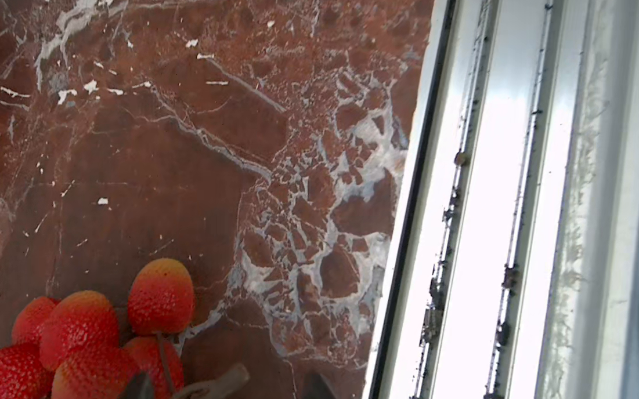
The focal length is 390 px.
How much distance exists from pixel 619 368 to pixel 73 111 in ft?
1.084

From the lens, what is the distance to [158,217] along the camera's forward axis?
9.20 inches

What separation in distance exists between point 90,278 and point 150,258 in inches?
1.74

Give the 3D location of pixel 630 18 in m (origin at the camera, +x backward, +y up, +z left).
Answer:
(-0.236, 0.087, -0.152)

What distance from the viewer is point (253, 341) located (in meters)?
0.219

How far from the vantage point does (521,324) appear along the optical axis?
0.215 meters

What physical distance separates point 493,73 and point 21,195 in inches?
12.26

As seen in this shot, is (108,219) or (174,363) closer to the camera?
(174,363)

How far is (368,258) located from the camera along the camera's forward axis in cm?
22.4

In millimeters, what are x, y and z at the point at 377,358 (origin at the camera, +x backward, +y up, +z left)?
(-216, -75, -26)

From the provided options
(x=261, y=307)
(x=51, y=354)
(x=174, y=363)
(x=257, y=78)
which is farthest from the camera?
(x=257, y=78)

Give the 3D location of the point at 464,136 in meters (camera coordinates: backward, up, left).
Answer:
(-0.233, 0.032, -0.074)

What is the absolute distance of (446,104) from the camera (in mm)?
236

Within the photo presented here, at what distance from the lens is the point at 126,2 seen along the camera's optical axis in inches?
10.34

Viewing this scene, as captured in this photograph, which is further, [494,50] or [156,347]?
[494,50]

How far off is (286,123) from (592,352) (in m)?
0.175

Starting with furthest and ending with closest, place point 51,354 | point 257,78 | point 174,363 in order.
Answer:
point 257,78
point 174,363
point 51,354

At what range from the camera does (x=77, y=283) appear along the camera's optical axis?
230mm

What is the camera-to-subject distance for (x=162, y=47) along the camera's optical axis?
25.4 cm

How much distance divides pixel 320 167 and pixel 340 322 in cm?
8.0

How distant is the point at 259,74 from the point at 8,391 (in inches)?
8.30

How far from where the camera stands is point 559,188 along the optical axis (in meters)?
0.226

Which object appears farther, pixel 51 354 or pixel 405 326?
pixel 405 326
